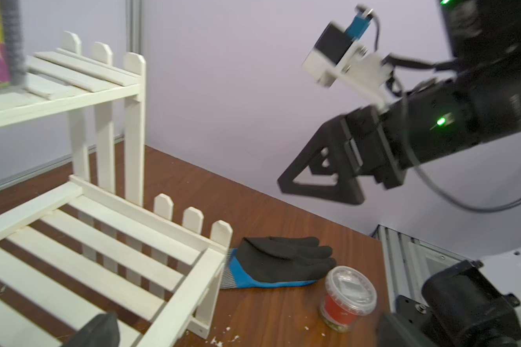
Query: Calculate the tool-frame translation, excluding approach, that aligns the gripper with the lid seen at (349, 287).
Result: Right 16.0 centimetres, down 22.7 centimetres.
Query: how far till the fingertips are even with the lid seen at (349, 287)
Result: 20.8 centimetres.
